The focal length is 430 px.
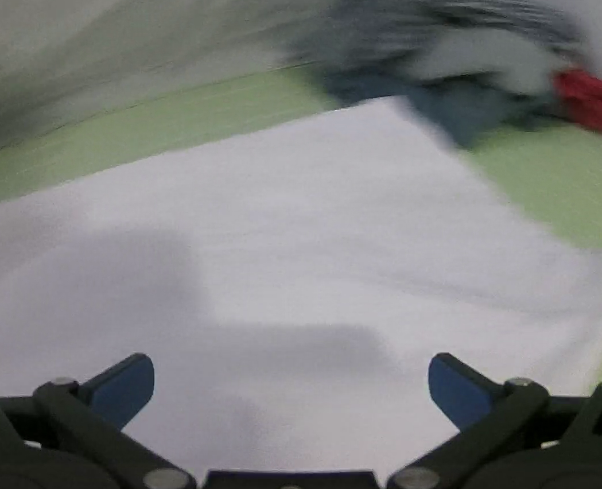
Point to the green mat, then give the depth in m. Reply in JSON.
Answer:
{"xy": [572, 175], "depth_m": 0.341}

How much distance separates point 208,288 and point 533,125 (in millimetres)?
382

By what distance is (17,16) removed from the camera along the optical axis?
358mm

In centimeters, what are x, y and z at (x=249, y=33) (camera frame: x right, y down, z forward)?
(-7.2, -30.1, 55.4)

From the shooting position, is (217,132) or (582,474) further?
(217,132)

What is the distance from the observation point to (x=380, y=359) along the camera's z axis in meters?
0.200

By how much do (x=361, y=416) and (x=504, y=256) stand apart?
15.0 centimetres

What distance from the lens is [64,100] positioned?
18.30 inches

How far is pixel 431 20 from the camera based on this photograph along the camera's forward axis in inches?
15.27

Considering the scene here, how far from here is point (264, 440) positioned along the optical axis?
0.172 metres

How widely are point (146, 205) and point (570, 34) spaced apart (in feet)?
1.718

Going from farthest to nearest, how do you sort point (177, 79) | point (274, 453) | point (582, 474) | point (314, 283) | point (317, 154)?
1. point (177, 79)
2. point (317, 154)
3. point (314, 283)
4. point (274, 453)
5. point (582, 474)

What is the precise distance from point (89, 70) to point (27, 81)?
8.3 cm

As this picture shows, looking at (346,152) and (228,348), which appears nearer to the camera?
(228,348)

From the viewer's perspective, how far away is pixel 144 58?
0.497 m

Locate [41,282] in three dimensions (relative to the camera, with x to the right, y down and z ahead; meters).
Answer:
(-0.172, 0.024, 0.245)

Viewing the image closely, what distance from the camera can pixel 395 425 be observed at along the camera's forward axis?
17.2cm

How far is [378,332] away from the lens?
0.213 m
